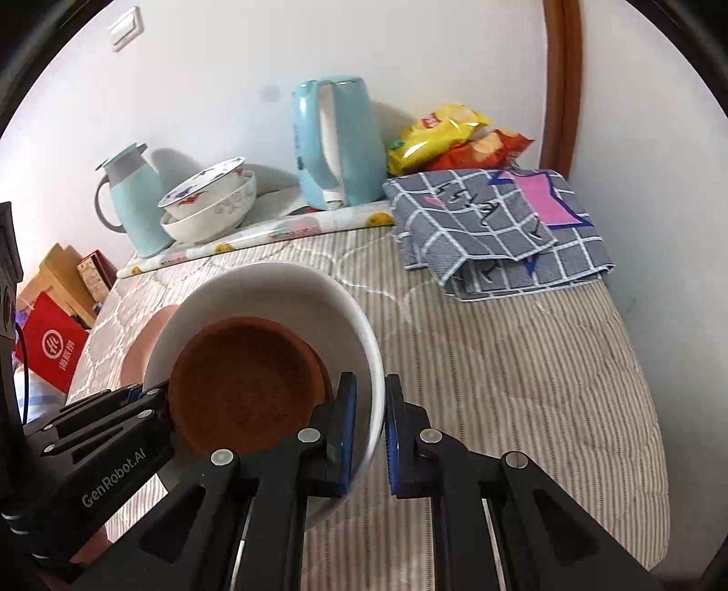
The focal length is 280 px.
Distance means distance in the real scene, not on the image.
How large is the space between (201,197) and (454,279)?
382mm

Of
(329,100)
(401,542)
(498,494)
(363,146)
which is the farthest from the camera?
(363,146)

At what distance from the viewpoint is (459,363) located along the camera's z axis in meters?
0.246

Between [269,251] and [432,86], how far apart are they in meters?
0.405

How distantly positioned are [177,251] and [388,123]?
17.64 inches

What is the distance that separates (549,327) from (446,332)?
11.6 cm

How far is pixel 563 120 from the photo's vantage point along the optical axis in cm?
35.0

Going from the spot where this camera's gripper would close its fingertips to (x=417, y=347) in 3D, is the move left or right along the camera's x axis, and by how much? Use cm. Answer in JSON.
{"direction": "right", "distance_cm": 4.4}

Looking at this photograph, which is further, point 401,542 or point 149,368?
point 401,542

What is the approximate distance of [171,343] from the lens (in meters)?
0.120

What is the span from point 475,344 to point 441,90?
0.445 metres

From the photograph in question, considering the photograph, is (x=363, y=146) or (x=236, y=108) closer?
(x=363, y=146)

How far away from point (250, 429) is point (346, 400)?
0.185 ft

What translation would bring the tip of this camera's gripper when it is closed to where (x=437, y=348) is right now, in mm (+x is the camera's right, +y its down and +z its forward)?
(63, 0, 130)

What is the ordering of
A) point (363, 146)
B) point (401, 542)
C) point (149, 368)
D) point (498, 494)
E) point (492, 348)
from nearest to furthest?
point (498, 494), point (149, 368), point (401, 542), point (492, 348), point (363, 146)

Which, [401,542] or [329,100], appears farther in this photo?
[329,100]

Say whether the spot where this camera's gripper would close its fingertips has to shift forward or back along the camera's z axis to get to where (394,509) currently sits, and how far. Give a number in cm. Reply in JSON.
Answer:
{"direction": "forward", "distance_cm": 4.7}

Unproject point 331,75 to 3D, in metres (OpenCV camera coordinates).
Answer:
(-0.065, -0.405, 0.355)

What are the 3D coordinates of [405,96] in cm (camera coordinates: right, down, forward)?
(6.3, -38.0, 39.0)

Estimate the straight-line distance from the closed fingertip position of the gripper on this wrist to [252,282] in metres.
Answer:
0.080

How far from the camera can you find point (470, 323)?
0.269 m

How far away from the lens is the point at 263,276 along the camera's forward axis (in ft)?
0.436

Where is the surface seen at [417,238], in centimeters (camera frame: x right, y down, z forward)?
(4.9, -7.4, 28.2)

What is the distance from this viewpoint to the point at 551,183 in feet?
0.982

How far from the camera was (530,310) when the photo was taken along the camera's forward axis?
0.268 metres

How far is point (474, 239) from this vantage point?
0.266 meters

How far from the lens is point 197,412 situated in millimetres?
103
